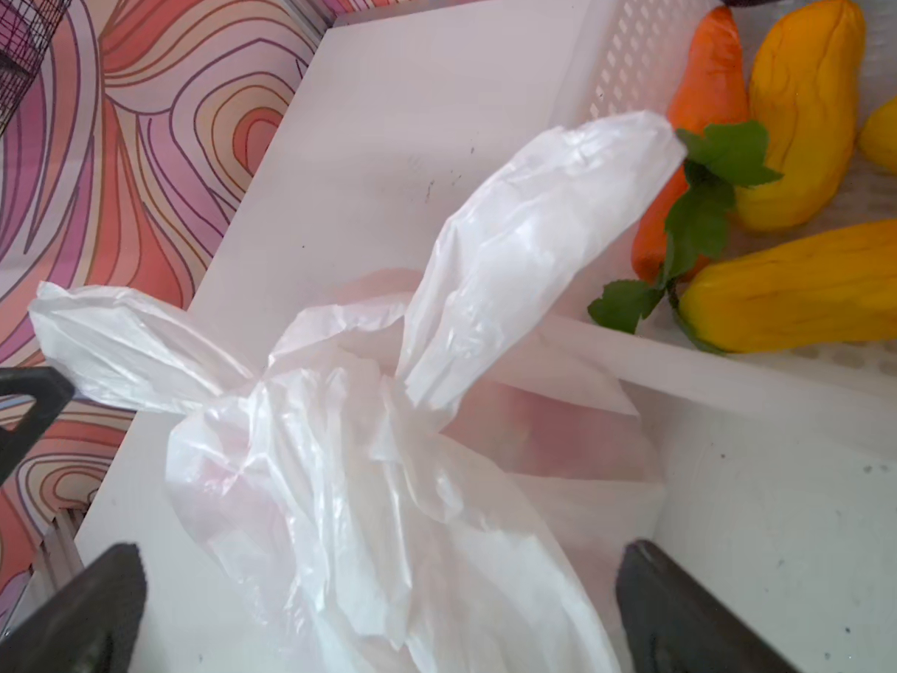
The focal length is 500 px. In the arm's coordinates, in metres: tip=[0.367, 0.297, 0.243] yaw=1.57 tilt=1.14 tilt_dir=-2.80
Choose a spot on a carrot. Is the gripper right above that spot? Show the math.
Carrot: pixel (710, 98)
Going straight down, the gripper lands at: (638, 597)
Error right in the image ≈ 0.106 m
Error up in the image ≈ 0.206 m
Image right, in the arm's axes = (cos(yaw), sin(yaw)) = (cos(1.57), sin(1.57)) = (0.001, 1.000)
Image up, in the arm's axes = (-sin(yaw), cos(yaw)) = (-1.000, 0.001)
Move = error right × image right + error up × image up = 0.106 × (0.001, 1.000) + 0.206 × (-1.000, 0.001) = (-0.206, 0.106) m
New position = tip + move = (0.367, 0.297) + (-0.206, 0.106) = (0.161, 0.403) m
Length of the move = √((-0.206)² + 0.106²) = 0.232 m
Lined up (within 0.02 m)? 0.232 ≥ 0.02, so no
